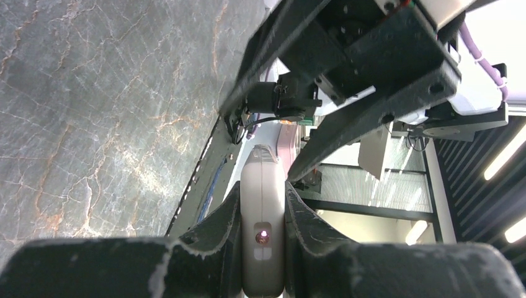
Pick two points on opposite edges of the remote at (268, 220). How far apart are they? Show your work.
True size ≈ 1.5 cm
Endpoints: (242, 220), (283, 221)
Size in the image = √((283 − 242)² + (221 − 220)²) = 41 px
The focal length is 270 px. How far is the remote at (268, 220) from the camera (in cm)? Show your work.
Depth = focal length × true size ÷ size in the image = 270 × 1.5 ÷ 41 = 9.9 cm
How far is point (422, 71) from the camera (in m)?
0.172
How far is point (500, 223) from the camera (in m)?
2.984
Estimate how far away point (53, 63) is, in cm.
17.4
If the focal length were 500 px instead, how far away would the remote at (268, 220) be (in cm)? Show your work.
Depth = focal length × true size ÷ size in the image = 500 × 1.5 ÷ 41 = 18.3 cm
